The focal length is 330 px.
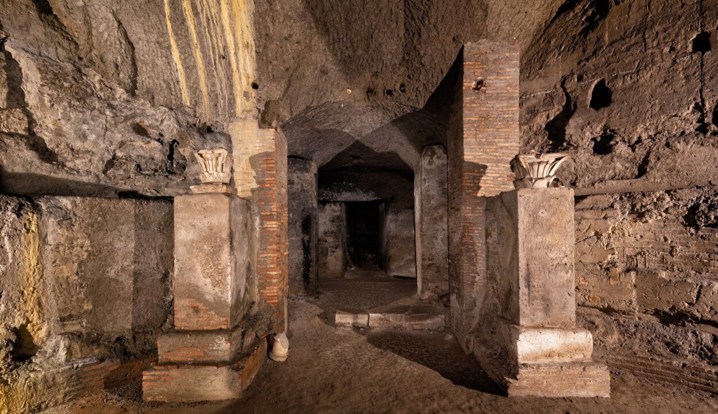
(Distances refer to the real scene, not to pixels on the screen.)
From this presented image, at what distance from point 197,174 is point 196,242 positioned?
1451 mm

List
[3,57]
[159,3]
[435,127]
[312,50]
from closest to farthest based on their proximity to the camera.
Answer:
1. [3,57]
2. [159,3]
3. [312,50]
4. [435,127]

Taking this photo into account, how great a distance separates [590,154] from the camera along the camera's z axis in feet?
14.8

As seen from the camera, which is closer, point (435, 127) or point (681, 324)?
point (681, 324)

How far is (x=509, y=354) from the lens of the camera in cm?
359

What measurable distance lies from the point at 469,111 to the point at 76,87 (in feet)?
16.1

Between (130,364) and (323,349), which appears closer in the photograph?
(130,364)

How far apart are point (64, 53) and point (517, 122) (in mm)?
5712

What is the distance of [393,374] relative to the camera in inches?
156

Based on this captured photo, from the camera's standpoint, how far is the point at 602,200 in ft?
14.0

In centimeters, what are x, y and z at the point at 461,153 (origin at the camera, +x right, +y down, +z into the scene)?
(147, -77, 470)

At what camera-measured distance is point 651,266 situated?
152 inches

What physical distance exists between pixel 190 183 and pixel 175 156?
0.41 m

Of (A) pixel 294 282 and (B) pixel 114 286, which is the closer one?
(B) pixel 114 286

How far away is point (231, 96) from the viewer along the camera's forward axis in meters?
4.75

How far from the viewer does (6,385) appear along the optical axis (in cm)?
301

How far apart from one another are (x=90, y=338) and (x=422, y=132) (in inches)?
230

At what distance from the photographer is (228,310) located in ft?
11.8

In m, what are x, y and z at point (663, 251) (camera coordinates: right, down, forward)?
(3.54, 0.52, 3.80)

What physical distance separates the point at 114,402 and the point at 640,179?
21.5 ft

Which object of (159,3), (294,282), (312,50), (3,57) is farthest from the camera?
(294,282)

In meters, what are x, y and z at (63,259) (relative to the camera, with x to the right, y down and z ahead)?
(-3.16, 0.56, 3.49)

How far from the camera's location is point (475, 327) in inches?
180
